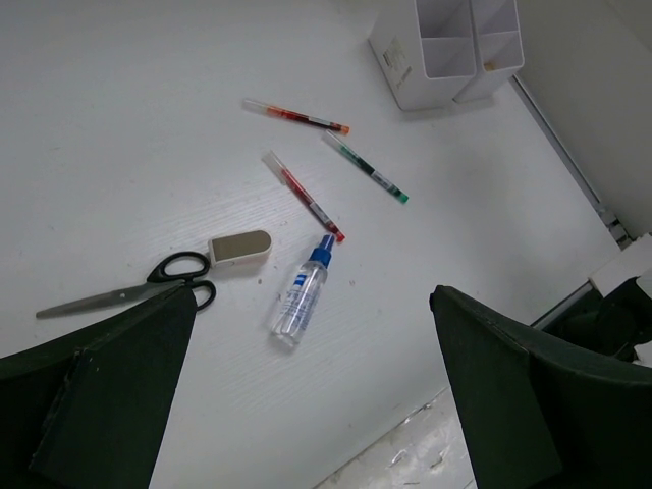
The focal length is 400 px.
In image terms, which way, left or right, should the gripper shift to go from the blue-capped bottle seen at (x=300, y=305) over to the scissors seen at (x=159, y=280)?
left
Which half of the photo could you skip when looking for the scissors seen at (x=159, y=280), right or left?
right
